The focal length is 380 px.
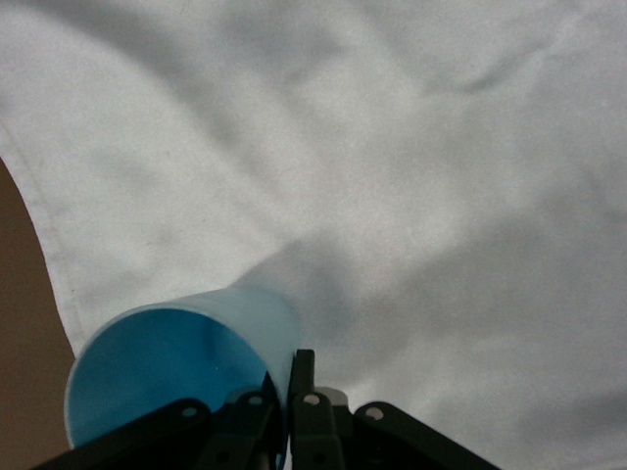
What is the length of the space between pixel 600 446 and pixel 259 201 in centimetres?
20.5

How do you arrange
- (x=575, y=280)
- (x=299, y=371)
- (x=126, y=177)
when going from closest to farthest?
(x=299, y=371)
(x=575, y=280)
(x=126, y=177)

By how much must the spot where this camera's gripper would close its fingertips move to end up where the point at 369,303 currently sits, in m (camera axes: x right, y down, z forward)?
(0.037, -0.030, 0.029)

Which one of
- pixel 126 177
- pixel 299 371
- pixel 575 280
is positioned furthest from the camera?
pixel 126 177

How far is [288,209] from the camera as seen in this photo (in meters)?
0.197

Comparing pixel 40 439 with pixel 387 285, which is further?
pixel 40 439

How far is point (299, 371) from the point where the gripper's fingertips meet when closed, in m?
0.027

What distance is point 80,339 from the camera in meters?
0.212

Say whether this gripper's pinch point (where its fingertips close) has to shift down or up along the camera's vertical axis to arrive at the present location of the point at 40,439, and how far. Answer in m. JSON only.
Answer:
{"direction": "down", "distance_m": 0.053}

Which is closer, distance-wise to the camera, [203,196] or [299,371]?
[299,371]

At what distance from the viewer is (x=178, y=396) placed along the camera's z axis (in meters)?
0.173

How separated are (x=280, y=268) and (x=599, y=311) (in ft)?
0.516

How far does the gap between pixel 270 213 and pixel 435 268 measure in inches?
3.47

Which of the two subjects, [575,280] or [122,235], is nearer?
[575,280]

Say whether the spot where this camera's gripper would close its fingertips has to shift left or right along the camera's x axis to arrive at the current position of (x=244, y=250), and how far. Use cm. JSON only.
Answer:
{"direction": "left", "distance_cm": 2.8}

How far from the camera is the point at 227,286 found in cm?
20.1

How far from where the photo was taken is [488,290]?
0.187m

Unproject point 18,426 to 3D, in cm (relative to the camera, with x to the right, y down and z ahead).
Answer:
(-17.3, 10.9, 21.9)

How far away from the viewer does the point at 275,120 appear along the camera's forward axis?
0.196 meters

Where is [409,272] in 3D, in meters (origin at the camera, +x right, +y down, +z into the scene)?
(0.047, 0.017, 0.191)

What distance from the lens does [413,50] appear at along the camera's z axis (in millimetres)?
188

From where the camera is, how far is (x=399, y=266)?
0.192 m

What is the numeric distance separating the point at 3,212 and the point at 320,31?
204mm

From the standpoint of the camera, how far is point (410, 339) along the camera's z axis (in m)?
0.191

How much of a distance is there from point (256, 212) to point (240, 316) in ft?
0.245

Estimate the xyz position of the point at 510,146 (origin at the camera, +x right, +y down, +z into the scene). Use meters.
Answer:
(0.095, -0.046, 0.185)

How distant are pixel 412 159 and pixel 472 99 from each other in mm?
41
